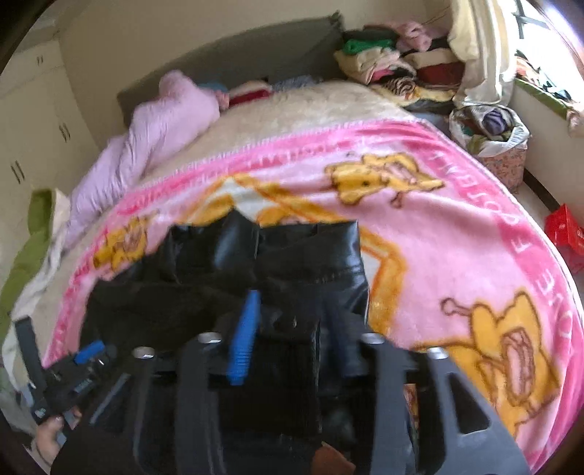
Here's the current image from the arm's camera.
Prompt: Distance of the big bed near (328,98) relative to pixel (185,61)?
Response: 56.0 inches

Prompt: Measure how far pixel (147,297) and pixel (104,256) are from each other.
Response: 12.2 inches

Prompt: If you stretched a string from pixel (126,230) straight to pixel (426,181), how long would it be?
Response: 27.0 inches

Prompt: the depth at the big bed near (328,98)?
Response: 37.2 inches

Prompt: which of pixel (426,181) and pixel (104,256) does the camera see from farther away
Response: pixel (104,256)

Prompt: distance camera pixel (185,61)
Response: 51.6 inches

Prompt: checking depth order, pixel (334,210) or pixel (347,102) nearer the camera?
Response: pixel (334,210)

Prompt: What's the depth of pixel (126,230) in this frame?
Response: 18.3 inches

